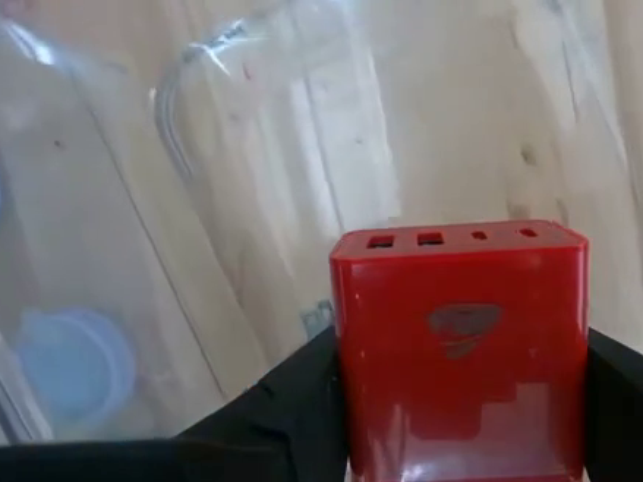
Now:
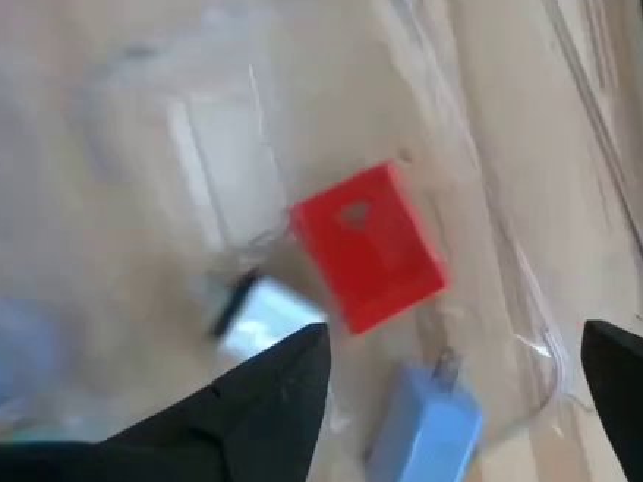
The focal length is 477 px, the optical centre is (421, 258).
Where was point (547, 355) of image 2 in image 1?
out of view
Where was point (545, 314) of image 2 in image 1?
out of view
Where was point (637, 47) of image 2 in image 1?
out of view
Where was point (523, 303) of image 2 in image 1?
out of view
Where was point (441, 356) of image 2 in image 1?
hidden
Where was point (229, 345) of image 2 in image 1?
hidden
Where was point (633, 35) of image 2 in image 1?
out of view
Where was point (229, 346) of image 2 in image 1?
hidden
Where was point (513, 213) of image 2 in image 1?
out of view
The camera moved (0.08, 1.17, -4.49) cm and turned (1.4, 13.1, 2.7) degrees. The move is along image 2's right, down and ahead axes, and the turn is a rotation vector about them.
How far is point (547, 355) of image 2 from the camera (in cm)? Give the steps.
In image 1: out of view, so can't triangulate
Depth by eye: about 23.0 cm
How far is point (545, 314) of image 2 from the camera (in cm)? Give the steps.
In image 1: out of view, so can't triangulate
Depth by eye: about 22.8 cm
